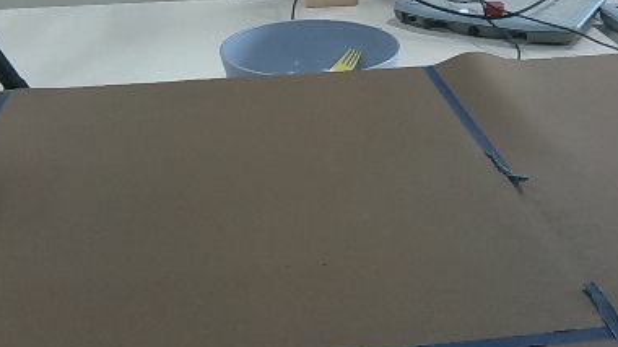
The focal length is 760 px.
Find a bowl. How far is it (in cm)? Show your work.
Position in the image: (300, 44)
Opposite edges: (220, 51), (395, 40)
Size in pixels = √((395 − 220)² + (51 − 40)²) = 175 px
True size ≈ 19.5 cm
Distance = focal length × true size ÷ size in pixels = 760 × 19.5 ÷ 175 = 84.7 cm
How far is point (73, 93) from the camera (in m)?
0.690
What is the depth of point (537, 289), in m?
0.421
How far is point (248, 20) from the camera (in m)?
1.245
